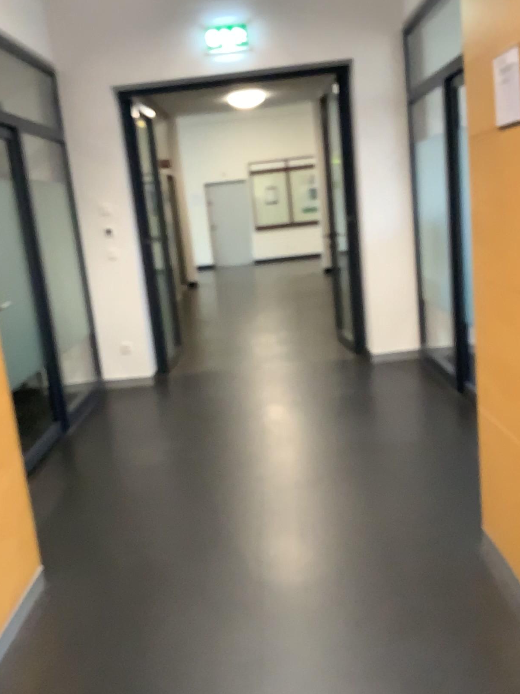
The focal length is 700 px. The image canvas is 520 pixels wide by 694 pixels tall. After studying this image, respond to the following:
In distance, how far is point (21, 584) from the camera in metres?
2.62

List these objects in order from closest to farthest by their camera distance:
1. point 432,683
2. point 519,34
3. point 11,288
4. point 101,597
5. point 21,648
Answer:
point 519,34
point 432,683
point 21,648
point 101,597
point 11,288

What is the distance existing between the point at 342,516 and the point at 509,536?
0.89 metres

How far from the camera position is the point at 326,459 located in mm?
3850

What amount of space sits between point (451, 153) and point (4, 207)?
2754 millimetres

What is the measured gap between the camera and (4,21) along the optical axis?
4341mm

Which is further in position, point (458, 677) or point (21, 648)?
point (21, 648)

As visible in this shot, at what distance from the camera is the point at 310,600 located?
99.2 inches

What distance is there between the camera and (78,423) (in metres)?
4.89

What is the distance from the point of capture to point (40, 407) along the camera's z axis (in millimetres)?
4810

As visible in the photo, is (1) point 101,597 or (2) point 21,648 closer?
(2) point 21,648

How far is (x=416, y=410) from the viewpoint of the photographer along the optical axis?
4461 millimetres

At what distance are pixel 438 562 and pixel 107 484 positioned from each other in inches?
74.5

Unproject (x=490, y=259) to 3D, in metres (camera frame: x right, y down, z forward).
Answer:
(0.77, -0.29, 2.32)

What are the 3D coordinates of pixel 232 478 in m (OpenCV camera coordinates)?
(-0.14, 0.70, 3.72)

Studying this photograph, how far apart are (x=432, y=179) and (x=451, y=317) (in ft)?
3.09

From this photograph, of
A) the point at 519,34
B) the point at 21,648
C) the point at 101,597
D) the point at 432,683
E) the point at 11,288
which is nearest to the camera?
the point at 519,34

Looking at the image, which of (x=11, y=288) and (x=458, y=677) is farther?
(x=11, y=288)

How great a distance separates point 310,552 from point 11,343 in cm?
280

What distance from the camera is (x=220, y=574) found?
108 inches

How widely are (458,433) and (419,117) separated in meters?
2.26

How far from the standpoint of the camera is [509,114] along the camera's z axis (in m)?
2.04

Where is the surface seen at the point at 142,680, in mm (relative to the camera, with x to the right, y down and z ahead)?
(-368, 1050, 2179)
